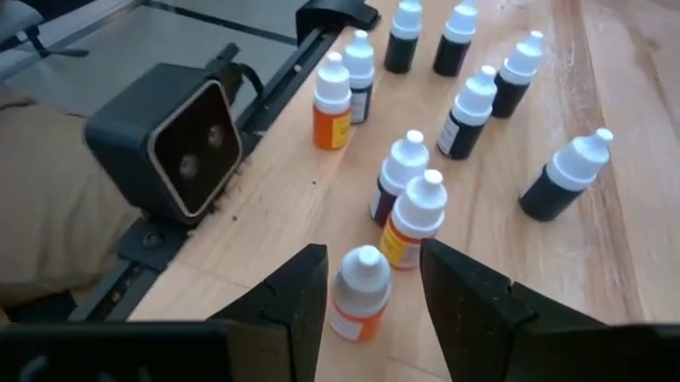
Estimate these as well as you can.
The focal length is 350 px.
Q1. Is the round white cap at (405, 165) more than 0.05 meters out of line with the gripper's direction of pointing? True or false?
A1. false

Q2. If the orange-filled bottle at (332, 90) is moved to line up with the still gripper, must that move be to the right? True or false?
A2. true

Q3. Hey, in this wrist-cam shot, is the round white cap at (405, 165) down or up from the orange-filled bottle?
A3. down

